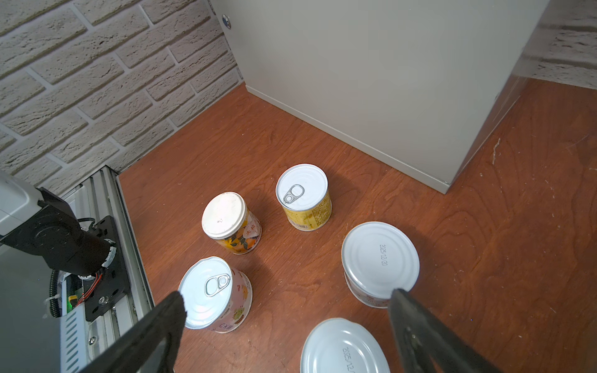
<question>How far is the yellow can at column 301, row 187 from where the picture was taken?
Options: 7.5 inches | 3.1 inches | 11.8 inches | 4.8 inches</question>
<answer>11.8 inches</answer>
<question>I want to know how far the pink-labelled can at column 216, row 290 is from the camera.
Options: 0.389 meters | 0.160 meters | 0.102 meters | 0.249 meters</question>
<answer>0.249 meters</answer>
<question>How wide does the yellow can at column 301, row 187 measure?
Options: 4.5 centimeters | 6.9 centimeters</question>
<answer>6.9 centimeters</answer>
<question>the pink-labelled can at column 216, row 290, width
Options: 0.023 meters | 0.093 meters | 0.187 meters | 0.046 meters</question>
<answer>0.093 meters</answer>
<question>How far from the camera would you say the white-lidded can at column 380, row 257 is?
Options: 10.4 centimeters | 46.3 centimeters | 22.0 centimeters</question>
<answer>22.0 centimeters</answer>
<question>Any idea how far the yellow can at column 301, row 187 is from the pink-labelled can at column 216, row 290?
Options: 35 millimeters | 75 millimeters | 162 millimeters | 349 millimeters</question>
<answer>162 millimeters</answer>
